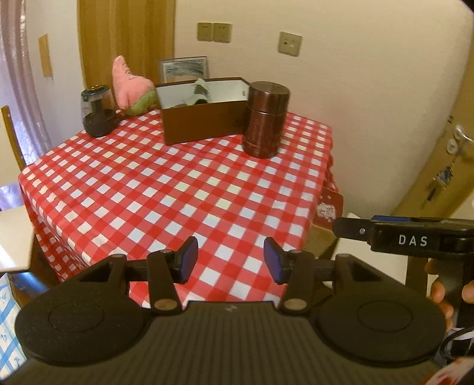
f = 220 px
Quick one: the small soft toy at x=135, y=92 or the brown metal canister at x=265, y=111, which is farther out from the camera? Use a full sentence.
Of the brown metal canister at x=265, y=111 and the small soft toy at x=135, y=92, the more remote from the camera is the small soft toy.

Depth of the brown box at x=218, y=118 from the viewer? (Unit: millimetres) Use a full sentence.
The brown box at x=218, y=118 is at a depth of 625 mm.

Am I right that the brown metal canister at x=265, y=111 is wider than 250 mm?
no

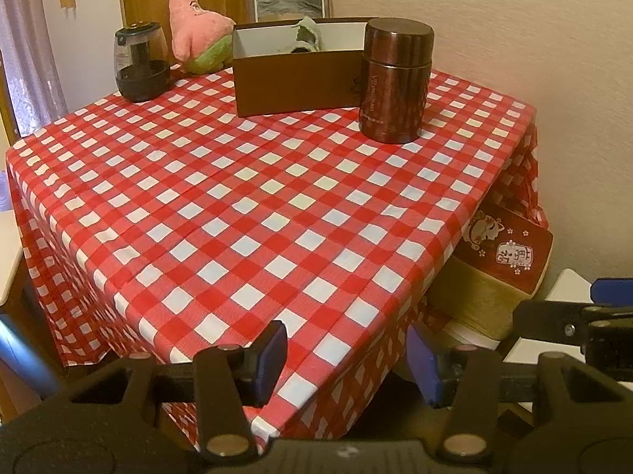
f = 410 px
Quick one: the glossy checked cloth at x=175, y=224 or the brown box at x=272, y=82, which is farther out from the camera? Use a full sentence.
Of the brown box at x=272, y=82 and the glossy checked cloth at x=175, y=224, the more remote from the camera is the brown box.

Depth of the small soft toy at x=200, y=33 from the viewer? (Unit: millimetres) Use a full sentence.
The small soft toy at x=200, y=33 is at a depth of 783 mm.

